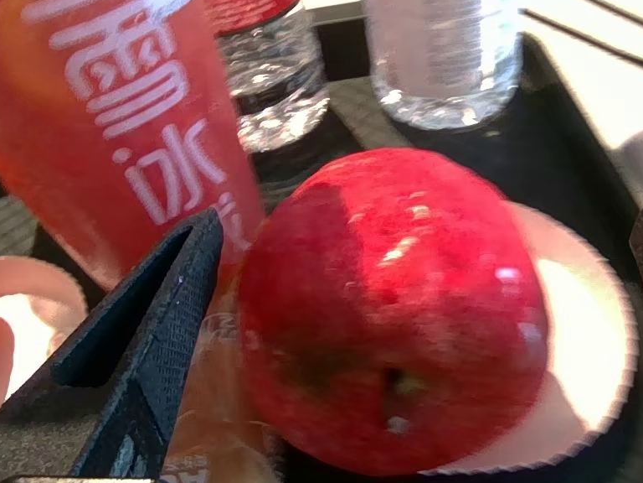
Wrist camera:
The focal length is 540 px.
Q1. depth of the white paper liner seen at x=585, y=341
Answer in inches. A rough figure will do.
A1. 6

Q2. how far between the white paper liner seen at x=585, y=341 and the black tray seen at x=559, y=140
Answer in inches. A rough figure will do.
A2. 5

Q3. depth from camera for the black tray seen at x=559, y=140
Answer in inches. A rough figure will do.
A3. 9

